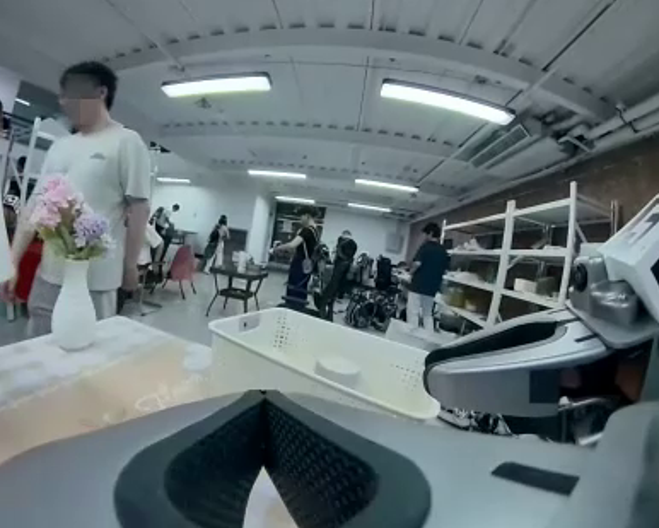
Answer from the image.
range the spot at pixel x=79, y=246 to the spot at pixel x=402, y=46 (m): 2.43
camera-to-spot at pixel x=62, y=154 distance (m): 0.52
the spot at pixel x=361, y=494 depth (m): 0.05
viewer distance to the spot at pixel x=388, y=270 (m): 4.70
